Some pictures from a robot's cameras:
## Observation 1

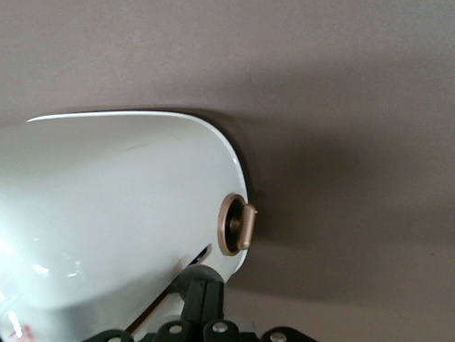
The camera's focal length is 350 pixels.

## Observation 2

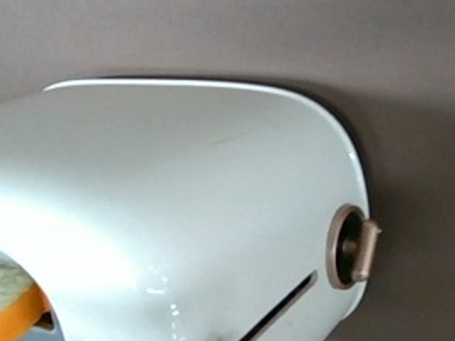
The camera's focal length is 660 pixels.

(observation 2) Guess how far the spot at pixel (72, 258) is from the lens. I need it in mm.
Close to 217 mm.
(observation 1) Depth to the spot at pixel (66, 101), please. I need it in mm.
The spot at pixel (66, 101) sits about 307 mm away.
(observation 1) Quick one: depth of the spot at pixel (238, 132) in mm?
249 mm, roughly.
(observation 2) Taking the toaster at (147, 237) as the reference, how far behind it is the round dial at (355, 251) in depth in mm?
The gap is 77 mm.
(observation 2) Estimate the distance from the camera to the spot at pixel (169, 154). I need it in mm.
Depth: 258 mm.
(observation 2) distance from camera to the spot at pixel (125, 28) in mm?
Roughly 384 mm from the viewpoint.
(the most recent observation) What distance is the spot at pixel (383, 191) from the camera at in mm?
About 325 mm.
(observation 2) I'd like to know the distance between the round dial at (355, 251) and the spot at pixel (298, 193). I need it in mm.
Roughly 45 mm.
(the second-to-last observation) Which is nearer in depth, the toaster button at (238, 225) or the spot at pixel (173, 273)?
The spot at pixel (173, 273), I think.
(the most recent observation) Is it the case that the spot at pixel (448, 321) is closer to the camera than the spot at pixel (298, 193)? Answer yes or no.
no
